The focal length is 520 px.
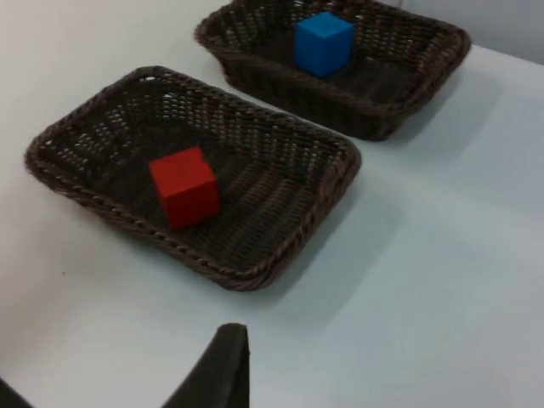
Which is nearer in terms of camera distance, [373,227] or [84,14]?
[373,227]

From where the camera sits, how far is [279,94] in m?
0.607

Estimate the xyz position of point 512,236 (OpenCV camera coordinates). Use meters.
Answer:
(0.228, 0.017, 0.492)

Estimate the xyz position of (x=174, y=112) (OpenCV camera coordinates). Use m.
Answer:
(-0.110, -0.121, 0.594)

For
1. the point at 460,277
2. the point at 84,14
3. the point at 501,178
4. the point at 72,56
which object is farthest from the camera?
the point at 84,14

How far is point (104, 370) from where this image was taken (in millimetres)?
416

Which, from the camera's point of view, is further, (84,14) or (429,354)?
(84,14)

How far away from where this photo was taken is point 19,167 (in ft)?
1.891

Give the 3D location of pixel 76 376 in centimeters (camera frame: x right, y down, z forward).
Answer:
(-15.4, 12.5, 41.3)

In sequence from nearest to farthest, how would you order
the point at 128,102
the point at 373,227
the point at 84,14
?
the point at 373,227 < the point at 128,102 < the point at 84,14

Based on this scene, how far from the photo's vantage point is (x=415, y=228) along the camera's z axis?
0.503 metres

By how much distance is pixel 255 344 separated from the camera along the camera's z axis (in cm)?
42.6

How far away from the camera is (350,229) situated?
50.5 centimetres

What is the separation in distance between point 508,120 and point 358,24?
0.221 meters

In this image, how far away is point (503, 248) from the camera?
483 millimetres

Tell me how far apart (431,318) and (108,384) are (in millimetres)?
267

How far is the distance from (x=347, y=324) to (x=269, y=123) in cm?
21.8

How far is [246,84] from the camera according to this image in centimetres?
63.3

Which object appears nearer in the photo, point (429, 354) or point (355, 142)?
point (429, 354)

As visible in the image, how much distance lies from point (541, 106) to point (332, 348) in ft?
1.349

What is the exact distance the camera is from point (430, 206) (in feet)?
1.710

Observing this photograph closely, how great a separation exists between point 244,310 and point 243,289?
0.054m

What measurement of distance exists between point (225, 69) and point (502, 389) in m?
0.457
